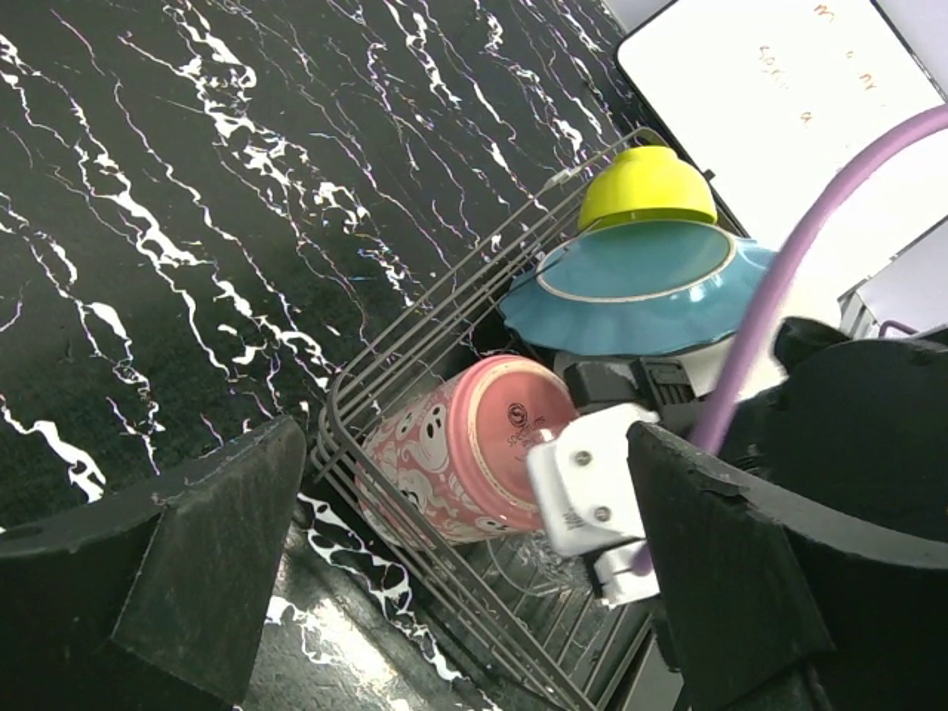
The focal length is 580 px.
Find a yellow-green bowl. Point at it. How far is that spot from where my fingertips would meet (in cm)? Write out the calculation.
Where the fingertips would meet: pixel (468, 436), depth ≈ 14.9 cm
Yellow-green bowl: pixel (646, 184), depth ≈ 44.4 cm
Forward = object depth - fingertip depth = 44.4 - 14.9 = 29.5 cm
Right of the fingertips ≈ 13.3 cm
Down from the fingertips ≈ -15.5 cm
Distance = √(forward² + right² + down²) = √(29.5² + 13.3² + (-15.5)²) = 35.9 cm
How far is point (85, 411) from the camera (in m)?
0.31
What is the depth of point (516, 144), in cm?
58.2
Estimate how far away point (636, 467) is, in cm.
14.6
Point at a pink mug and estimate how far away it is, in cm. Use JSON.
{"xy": [452, 451], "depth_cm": 26.5}
